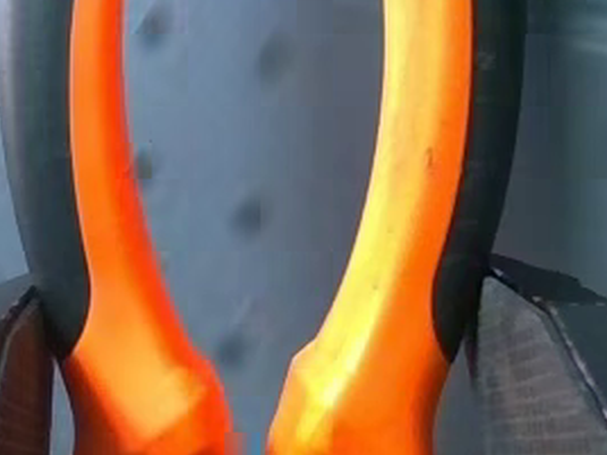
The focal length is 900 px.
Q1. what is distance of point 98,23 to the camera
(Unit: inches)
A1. 3.2

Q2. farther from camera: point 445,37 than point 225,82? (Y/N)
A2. N

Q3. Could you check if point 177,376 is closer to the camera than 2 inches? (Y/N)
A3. N

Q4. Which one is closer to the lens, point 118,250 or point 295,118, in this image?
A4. point 118,250

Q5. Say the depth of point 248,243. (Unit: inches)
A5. 5.4

